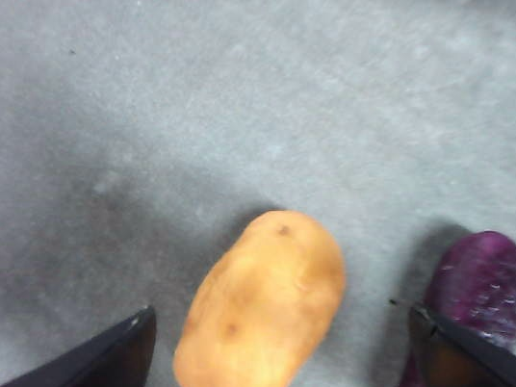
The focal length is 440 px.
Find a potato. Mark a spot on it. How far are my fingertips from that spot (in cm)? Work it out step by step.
Where the fingertips would meet: pixel (283, 319), depth ≈ 13.3 cm
Potato: pixel (262, 312), depth ≈ 17.5 cm
Ahead = object depth - fingertip depth = 17.5 - 13.3 = 4.2 cm
Right of the fingertips ≈ -0.8 cm
Down from the fingertips ≈ 0.6 cm
Straight-line distance = √(ahead² + right² + down²) = √(4.2² + (-0.8)² + 0.6²) = 4.3 cm
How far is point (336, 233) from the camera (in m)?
0.238
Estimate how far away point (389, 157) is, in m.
0.248
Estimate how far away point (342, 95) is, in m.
0.259
